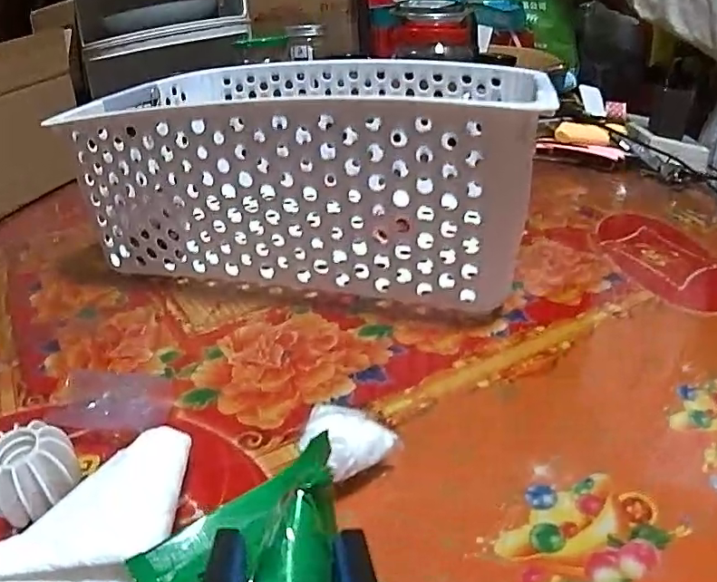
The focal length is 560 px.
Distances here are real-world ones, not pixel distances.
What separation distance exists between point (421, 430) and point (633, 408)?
10.9 centimetres

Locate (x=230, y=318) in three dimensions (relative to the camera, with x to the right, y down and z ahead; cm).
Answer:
(-7.5, 1.5, 32.1)

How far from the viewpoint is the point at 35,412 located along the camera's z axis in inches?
9.82

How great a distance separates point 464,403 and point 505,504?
0.06 m

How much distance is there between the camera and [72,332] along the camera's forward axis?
1.040 ft

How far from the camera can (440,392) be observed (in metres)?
0.26

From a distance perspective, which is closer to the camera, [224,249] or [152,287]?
[224,249]

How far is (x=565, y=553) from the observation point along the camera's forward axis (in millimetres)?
178

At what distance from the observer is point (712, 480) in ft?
0.67

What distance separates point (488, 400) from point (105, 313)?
24.1cm

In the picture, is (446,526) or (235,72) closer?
(446,526)

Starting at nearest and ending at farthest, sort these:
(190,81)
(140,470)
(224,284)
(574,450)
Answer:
(140,470) < (574,450) < (224,284) < (190,81)

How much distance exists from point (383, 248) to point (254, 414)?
0.11 meters

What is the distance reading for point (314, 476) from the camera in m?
0.13

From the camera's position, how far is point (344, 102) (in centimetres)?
25.2

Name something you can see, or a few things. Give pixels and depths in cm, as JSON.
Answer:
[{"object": "green foil packet", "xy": [294, 567], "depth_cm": 10.5}]

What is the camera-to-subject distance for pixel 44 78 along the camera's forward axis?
55.3cm

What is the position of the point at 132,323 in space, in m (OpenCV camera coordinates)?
(-0.137, 0.017, 0.322)
